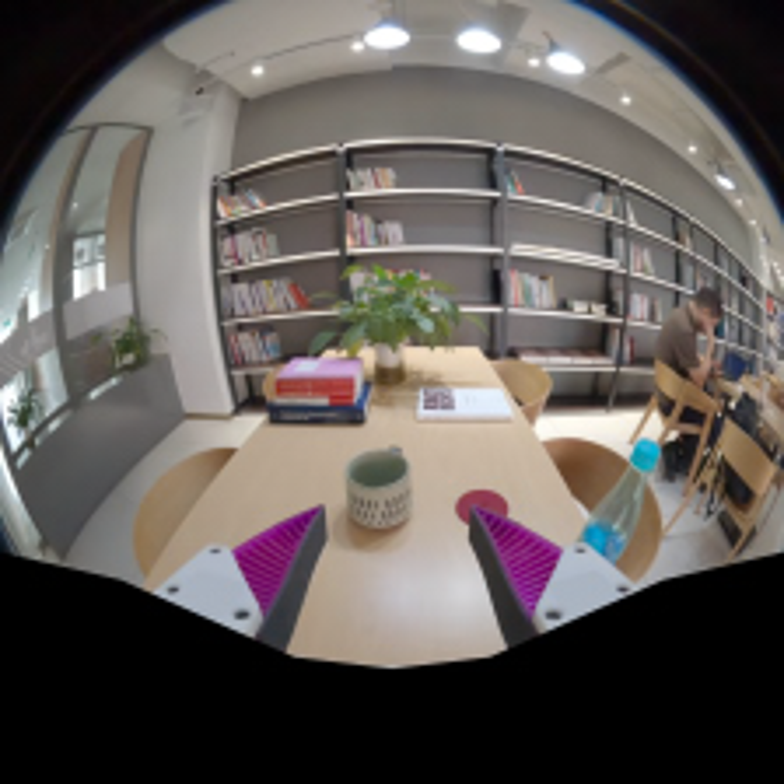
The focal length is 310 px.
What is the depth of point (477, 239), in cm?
203.4
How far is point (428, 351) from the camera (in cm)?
129.6
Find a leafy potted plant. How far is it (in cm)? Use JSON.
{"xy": [393, 313], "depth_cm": 77.5}
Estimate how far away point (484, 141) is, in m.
1.50
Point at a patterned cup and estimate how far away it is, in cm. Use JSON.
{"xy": [379, 491], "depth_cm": 38.9}
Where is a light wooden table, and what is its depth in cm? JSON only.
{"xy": [393, 526], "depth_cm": 43.1}
